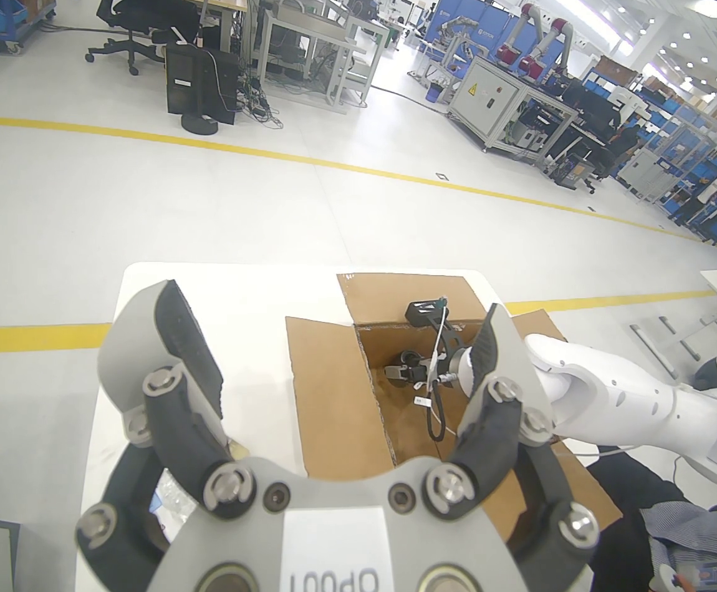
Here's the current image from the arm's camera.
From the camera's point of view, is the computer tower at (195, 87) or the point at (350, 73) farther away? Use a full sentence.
Comparing the computer tower at (195, 87) and the point at (350, 73), the more distant object is the point at (350, 73).

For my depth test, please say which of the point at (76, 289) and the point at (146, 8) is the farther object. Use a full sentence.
Of the pair the point at (76, 289) and the point at (146, 8), the one farther out is the point at (146, 8).

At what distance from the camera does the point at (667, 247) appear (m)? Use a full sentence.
From where the picture was taken, the point at (667, 247) is about 4.74 m away.

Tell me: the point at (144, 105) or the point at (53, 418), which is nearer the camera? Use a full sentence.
In the comparison between the point at (144, 105) and the point at (53, 418), the closer to the camera is the point at (53, 418).

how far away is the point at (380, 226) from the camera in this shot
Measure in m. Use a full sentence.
Measured from the camera, the point at (380, 226) is 2.11 m away.

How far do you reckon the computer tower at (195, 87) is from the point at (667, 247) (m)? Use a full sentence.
distance from the computer tower at (195, 87) to the point at (667, 247) is roughly 6.87 m

